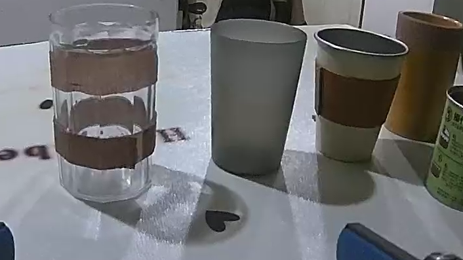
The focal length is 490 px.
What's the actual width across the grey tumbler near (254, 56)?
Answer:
64 mm.
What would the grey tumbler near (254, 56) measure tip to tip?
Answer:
126 mm.
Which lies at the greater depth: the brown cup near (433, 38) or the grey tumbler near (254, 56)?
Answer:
The brown cup.
